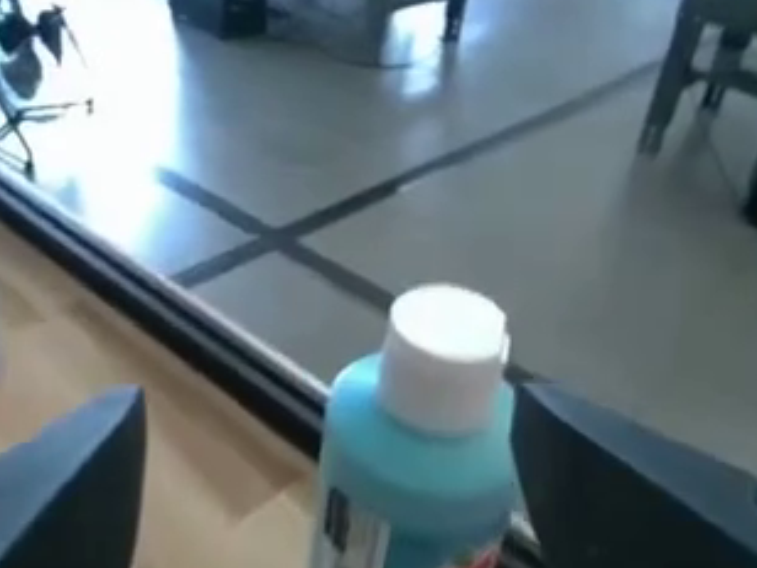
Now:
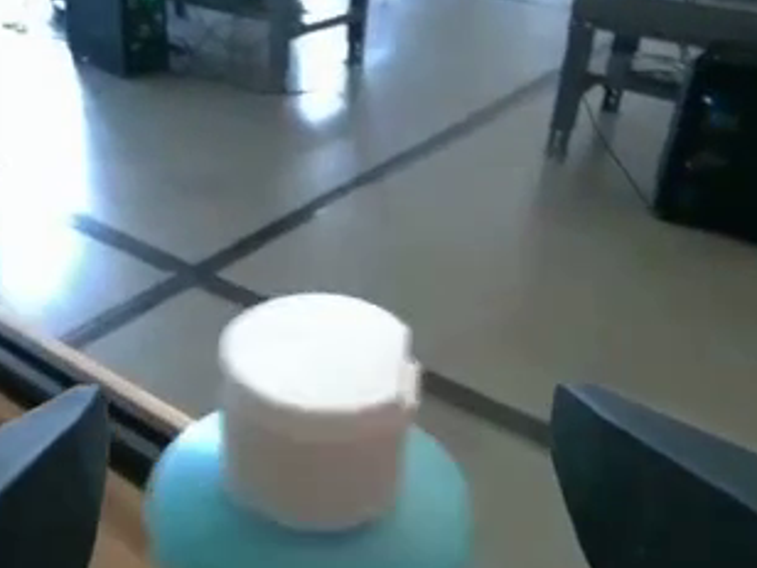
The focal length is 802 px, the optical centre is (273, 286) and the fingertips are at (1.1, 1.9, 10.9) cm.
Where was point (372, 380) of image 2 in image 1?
[480, 345]
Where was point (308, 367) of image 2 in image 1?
[447, 335]
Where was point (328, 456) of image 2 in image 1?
[448, 388]
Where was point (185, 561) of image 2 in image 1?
[352, 438]
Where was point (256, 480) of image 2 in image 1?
[402, 396]
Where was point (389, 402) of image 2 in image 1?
[491, 358]
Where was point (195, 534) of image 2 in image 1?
[360, 423]
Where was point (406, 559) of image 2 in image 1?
[489, 458]
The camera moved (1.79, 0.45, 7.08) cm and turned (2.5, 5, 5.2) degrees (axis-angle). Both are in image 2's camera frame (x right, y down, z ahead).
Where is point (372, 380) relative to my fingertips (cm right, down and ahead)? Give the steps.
In image 1: (480, 345)
Lens distortion: small
With the camera's turn undone = (480, 345) rotated by (-2.5, -5, -5.2) degrees = (413, 363)
Shift in x = 413 - 372 = 41 px
Pixels from centre = 413 - 273 = 140 px
Depth = (focal length * move right - pixels from centre * move ahead) / shift = (802 * 1.79 - 140 * 7.08) / 41 = (1435.58 - 991.2) / 41 = 444.38 / 41 = 10.8 cm
Right of the camera = (x - centre x) * depth / focal length = (372 - 273) * 10.8 / 802 = 1.3 cm
Down from the camera = (y - centre y) * depth / focal length = (380 - 286) * 10.8 / 802 = 1.3 cm
Offset = (right, down, depth) - fingertips = (1.3, 1.3, 10.8) - (1.1, 1.9, 10.9) = (0.2, -0.6, -0.1) cm
If I closed now, would that point be between the fingertips? yes
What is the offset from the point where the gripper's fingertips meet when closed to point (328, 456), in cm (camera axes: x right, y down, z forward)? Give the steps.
In image 1: (448, 388)
Lens distortion: small
With the camera's turn undone = (448, 388) rotated by (-2.5, -5, -5.2) degrees = (387, 409)
Shift in x = 387 - 328 = 59 px
Pixels from centre = 387 - 273 = 114 px
Depth = (focal length * move right - pixels from centre * move ahead) / shift = (802 * 1.79 - 114 * 7.08) / 59 = (1435.58 - 807.12) / 59 = 628.46 / 59 = 10.7 cm
Right of the camera = (x - centre x) * depth / focal length = (328 - 273) * 10.7 / 802 = 0.7 cm
Down from the camera = (y - centre y) * depth / focal length = (456 - 286) * 10.7 / 802 = 2.3 cm
Offset = (right, down, depth) - fingertips = (0.7, 2.3, 10.7) - (1.1, 1.9, 10.9) = (-0.4, 0.4, -0.2) cm
If I closed now, would that point be between the fingertips? yes
